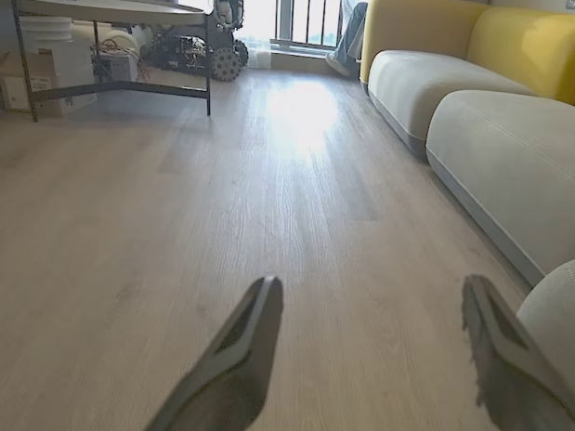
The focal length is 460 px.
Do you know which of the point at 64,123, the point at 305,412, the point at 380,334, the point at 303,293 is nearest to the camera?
the point at 305,412

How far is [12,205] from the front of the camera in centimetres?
135.8

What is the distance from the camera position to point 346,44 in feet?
10.98

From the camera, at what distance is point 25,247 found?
117.1 cm

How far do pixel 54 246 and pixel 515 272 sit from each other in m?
1.14

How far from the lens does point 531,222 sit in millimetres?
970

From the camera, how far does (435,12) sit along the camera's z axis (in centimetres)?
255.9

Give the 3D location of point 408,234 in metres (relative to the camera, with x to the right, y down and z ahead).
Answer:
(0.347, 0.055, 1.288)

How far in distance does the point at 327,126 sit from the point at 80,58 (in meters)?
1.07

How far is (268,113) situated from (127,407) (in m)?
1.81

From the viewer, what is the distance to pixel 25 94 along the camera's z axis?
81.14 inches

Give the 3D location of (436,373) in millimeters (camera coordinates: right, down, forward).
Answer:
(272, 296, 802)

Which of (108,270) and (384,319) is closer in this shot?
(384,319)

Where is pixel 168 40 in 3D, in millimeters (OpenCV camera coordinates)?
(-734, -1109, 3131)

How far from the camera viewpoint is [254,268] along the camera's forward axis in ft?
3.64

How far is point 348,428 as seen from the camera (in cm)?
70.2

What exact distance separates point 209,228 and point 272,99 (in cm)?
154.6

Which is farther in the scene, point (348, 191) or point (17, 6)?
point (17, 6)

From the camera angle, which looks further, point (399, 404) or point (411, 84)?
point (411, 84)

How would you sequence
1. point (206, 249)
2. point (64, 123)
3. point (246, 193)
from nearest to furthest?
1. point (206, 249)
2. point (246, 193)
3. point (64, 123)

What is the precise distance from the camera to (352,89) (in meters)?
3.07

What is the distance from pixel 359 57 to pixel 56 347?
114.72 inches

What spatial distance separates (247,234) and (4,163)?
0.88 metres
